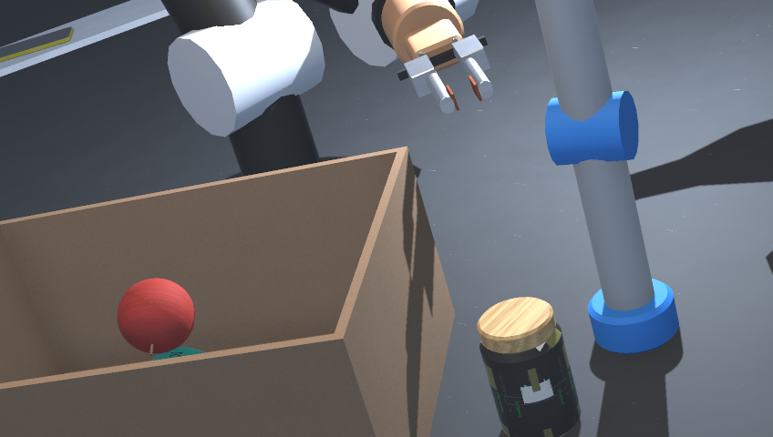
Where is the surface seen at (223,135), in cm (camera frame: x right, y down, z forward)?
(-16.5, -8.5, 135.2)

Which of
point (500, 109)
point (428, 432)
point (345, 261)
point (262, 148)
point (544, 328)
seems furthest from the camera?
point (500, 109)

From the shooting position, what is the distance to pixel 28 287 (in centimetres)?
125.8

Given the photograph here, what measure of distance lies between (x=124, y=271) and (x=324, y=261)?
0.628 feet

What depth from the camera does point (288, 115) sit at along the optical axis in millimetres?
1364

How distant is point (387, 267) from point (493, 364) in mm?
110

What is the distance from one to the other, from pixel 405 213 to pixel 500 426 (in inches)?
7.47

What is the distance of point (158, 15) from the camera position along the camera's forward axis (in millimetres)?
2430

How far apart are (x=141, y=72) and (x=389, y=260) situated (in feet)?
4.052

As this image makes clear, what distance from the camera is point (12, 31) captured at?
2.655 m

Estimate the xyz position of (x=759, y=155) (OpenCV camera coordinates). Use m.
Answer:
(0.370, -0.063, 1.323)

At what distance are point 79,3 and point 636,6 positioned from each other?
1337mm

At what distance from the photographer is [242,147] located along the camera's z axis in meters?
1.376

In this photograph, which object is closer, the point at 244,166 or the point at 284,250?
the point at 284,250

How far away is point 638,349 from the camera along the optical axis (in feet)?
3.498

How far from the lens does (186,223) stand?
47.14 inches

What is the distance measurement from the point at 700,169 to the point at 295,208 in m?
0.425

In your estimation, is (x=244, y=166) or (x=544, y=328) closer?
(x=544, y=328)

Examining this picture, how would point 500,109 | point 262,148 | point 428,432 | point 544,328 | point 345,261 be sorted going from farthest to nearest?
point 500,109, point 262,148, point 345,261, point 428,432, point 544,328

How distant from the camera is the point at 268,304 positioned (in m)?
1.225

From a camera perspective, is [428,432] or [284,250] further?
[284,250]

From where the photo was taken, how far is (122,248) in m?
1.221

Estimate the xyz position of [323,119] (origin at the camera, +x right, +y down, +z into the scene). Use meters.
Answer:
(-0.083, -0.129, 1.741)
